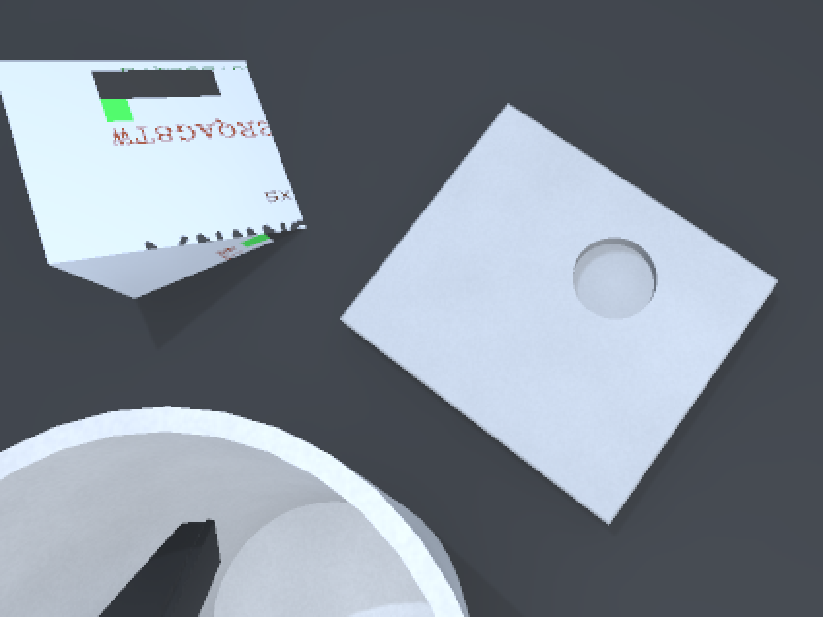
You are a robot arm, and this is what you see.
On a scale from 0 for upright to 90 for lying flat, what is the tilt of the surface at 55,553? 8°.
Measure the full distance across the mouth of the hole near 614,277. 1.9 cm.
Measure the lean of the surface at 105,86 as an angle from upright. 52°.
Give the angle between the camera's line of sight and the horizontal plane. 76°.
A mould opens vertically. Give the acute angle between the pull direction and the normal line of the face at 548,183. 0°.
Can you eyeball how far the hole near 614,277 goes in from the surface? 0.6 cm.
